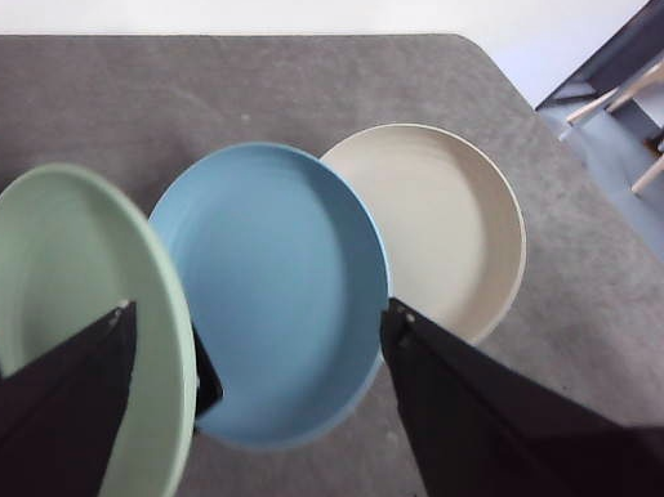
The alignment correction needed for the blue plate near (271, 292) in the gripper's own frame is 0.7cm right and 13.2cm down.
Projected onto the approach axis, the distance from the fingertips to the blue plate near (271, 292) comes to 24.6cm.
